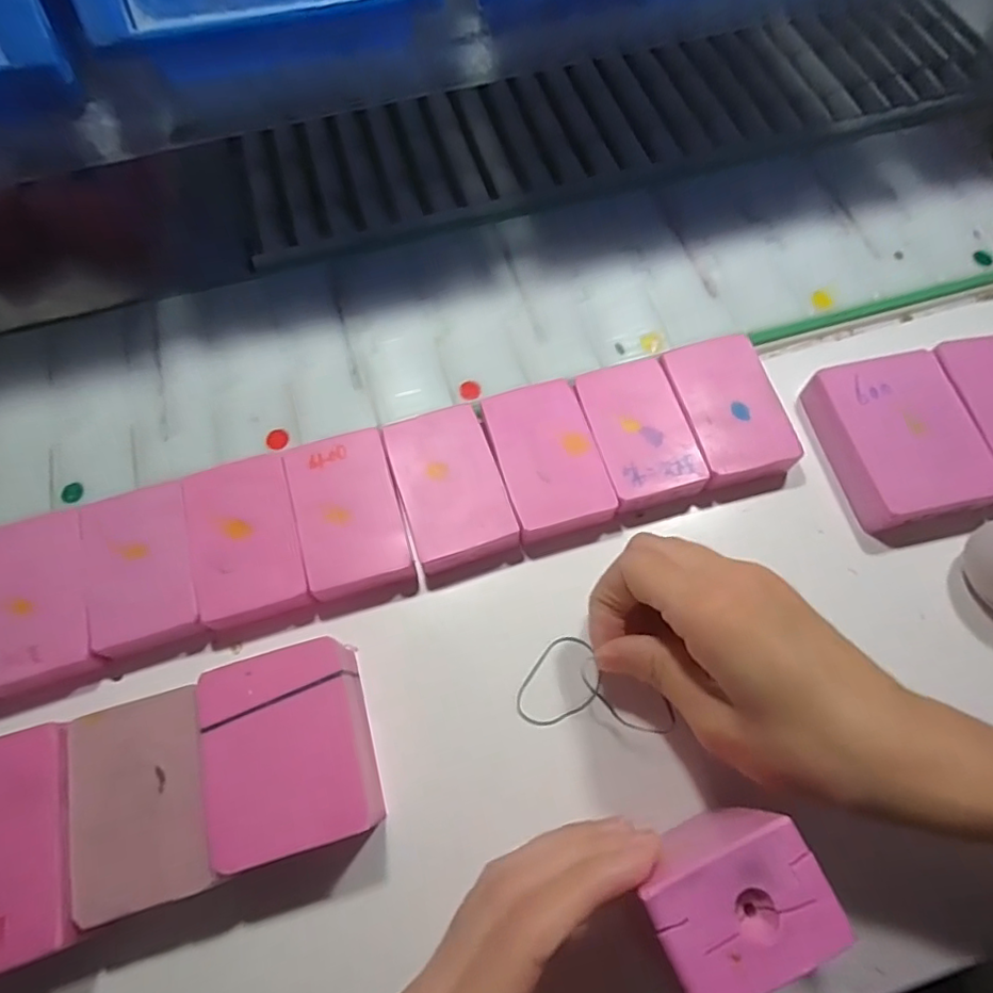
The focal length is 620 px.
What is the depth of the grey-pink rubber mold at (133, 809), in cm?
22.7
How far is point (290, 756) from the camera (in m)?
0.216
